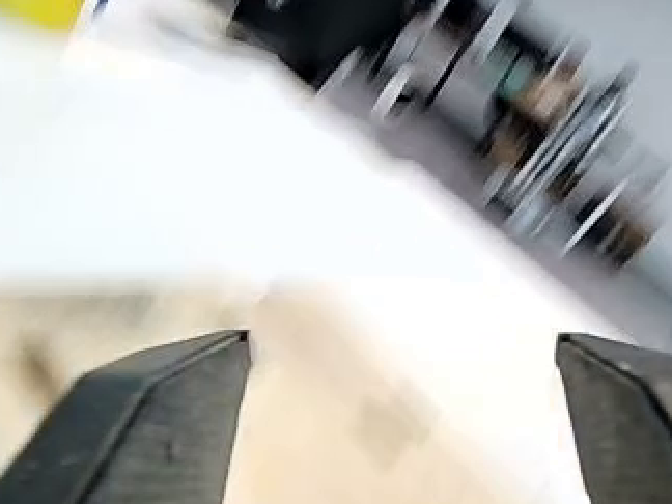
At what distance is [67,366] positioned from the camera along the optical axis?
23.8 centimetres

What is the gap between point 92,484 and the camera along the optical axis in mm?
58

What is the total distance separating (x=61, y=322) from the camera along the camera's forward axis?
0.835ft

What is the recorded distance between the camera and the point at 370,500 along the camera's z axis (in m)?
0.262

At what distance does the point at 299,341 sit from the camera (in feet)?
1.091

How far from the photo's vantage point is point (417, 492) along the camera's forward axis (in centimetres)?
28.1

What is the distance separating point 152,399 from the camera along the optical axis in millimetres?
70

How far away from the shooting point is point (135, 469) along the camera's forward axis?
6.4 centimetres
